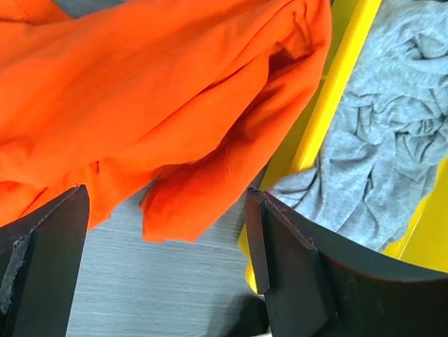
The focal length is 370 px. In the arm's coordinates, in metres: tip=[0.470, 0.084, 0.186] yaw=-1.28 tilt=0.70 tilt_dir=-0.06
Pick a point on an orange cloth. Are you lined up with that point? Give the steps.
Orange cloth: at (7, 102)
Spot straight below the gripper: (129, 150)
Offset right in the picture ≈ -0.069 m
Offset up in the picture ≈ 0.030 m
Picture right, in the arm's axes = (cos(yaw), sin(yaw)) = (cos(-1.28), sin(-1.28)) = (0.287, -0.958)
Picture up, in the arm's axes = (-sin(yaw), cos(yaw)) = (0.958, 0.287)
Move = offset right × picture right + offset up × picture up = -0.069 × (0.287, -0.958) + 0.030 × (0.958, 0.287) = (0.009, 0.075) m
New position = tip + move = (0.470, 0.084) + (0.009, 0.075) = (0.479, 0.159) m
Length of the move = √(0.009² + 0.075²) = 0.076 m
Lined up (within 0.02 m)? 0.076 ≥ 0.02, so no
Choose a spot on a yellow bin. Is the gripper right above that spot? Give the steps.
Yellow bin: at (441, 239)
Spot straight below the gripper: (129, 150)
Offset right in the picture ≈ 0.348 m
Offset up in the picture ≈ -0.128 m
Picture right, in the arm's axes = (cos(yaw), sin(yaw)) = (cos(-1.28), sin(-1.28)) = (0.287, -0.958)
Picture up, in the arm's axes = (-sin(yaw), cos(yaw)) = (0.958, 0.287)
Move = offset right × picture right + offset up × picture up = 0.348 × (0.287, -0.958) + (-0.128) × (0.958, 0.287) = (-0.023, -0.370) m
New position = tip + move = (0.470, 0.084) + (-0.023, -0.370) = (0.447, -0.286) m
Length of the move = √((-0.023)² + (-0.370)²) = 0.371 m
Lined up (within 0.02 m)? 0.371 ≥ 0.02, so no
